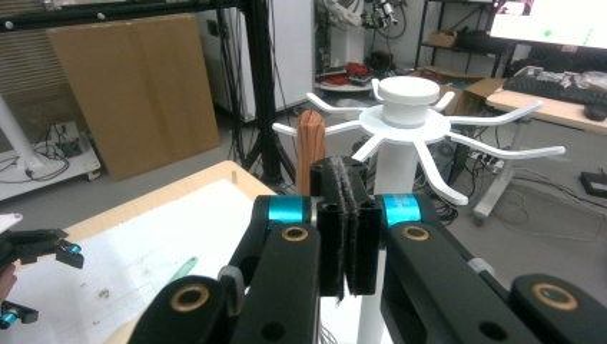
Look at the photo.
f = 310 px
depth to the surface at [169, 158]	2.08 meters
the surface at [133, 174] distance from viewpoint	1.98 meters
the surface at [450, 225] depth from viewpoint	1.54 meters
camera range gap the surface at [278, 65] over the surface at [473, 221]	0.79 meters
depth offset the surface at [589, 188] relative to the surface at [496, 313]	1.63 meters
